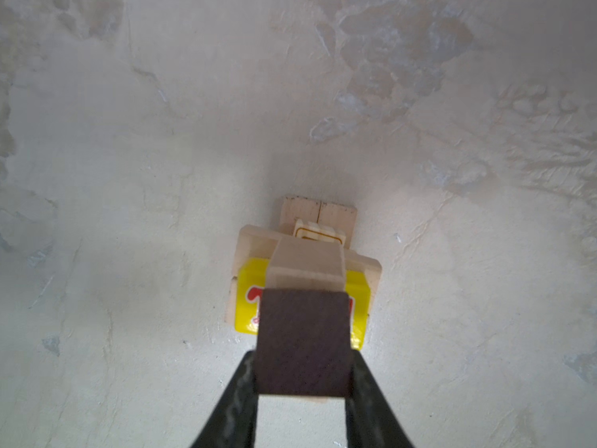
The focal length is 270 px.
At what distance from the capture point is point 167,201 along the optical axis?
199 millimetres

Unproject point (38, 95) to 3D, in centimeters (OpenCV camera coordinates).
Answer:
(-18.8, -8.7, 19.4)

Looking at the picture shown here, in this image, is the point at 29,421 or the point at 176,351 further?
the point at 29,421

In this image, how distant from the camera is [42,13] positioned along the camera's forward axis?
183 millimetres

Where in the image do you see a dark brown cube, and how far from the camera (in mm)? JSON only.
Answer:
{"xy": [302, 341], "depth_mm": 87}

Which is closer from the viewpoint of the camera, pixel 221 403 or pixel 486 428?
pixel 221 403

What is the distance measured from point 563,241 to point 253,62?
0.24 meters

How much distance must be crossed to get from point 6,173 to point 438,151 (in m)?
0.32

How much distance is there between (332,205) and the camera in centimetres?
17.5

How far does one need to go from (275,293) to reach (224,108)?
140 mm

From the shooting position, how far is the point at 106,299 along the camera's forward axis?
8.55 inches

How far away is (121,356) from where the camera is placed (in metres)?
0.23

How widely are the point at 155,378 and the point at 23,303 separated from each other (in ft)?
0.40

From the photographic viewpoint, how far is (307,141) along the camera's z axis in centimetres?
18.3

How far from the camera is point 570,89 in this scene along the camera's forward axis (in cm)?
16.4

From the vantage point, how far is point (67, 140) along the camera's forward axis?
19.7 centimetres

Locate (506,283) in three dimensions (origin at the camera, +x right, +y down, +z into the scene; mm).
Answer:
(147, 39, 189)

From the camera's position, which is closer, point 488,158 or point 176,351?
point 488,158
